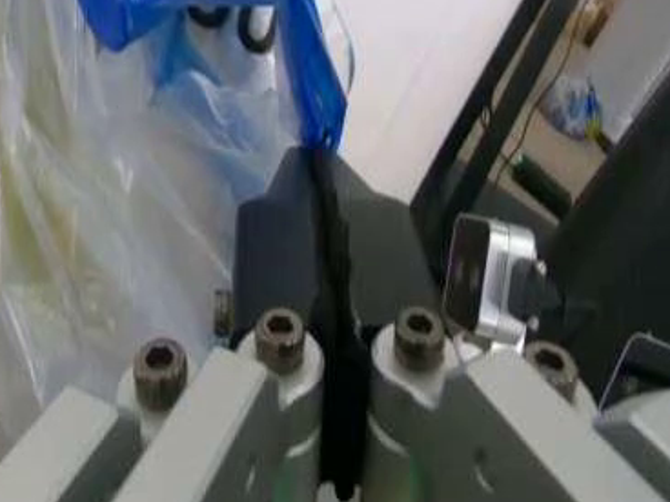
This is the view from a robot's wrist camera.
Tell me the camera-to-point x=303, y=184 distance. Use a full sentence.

Point x=303, y=184 is at a depth of 12.9 cm.

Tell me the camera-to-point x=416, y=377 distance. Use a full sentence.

Point x=416, y=377 is at a depth of 9.0 cm.

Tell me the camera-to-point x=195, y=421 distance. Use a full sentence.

Point x=195, y=421 is at a depth of 7.2 cm.

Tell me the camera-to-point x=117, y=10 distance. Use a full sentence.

Point x=117, y=10 is at a depth of 13.8 cm.

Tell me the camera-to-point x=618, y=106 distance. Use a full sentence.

Point x=618, y=106 is at a depth of 238.0 cm.

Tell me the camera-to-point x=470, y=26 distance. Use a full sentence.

Point x=470, y=26 is at a depth of 60.7 cm.

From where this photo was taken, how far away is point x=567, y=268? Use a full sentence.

Measured from the camera, point x=567, y=268 is 80.0 cm away.

